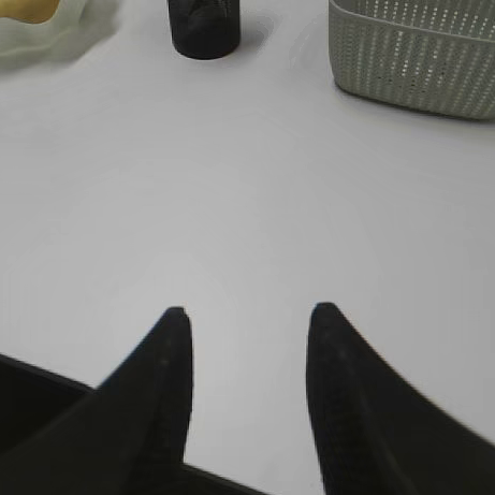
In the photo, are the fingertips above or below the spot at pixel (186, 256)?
below
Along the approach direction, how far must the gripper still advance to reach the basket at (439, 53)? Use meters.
0.375
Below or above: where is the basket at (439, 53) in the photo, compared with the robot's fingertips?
above
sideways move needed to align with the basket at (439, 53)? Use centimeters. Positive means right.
16.7
